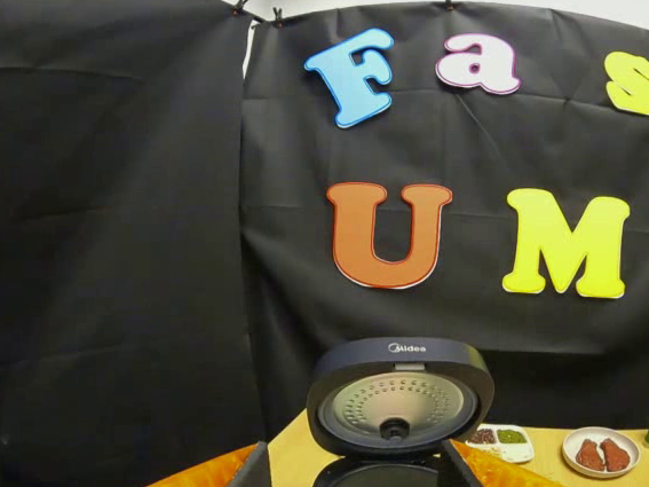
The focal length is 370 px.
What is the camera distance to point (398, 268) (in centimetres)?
88.9

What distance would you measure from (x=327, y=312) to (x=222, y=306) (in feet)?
0.91

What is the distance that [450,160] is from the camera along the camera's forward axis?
2.753 ft

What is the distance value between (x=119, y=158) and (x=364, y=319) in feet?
2.40

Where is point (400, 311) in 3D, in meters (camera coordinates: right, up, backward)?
(0.188, -0.190, -0.882)

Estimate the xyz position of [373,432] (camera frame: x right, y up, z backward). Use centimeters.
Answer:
(5.8, -27.4, -40.7)

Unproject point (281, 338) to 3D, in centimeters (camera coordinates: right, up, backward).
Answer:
(-12.7, -30.1, -99.4)

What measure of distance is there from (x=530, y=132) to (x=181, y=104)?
33.42 inches

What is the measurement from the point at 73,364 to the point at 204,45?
0.92 m

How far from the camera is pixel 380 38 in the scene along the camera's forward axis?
2.869ft

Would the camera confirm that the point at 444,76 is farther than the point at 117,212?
Yes

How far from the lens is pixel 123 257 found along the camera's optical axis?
0.70 m

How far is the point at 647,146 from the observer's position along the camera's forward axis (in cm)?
62.9

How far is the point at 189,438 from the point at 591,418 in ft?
3.57

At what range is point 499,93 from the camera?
777 mm

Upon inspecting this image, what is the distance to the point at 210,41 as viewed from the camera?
83.0 centimetres

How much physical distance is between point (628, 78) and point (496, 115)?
0.44 metres

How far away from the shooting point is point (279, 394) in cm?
98.7

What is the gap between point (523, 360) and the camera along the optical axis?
2.475 feet

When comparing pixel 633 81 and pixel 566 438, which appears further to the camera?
pixel 633 81
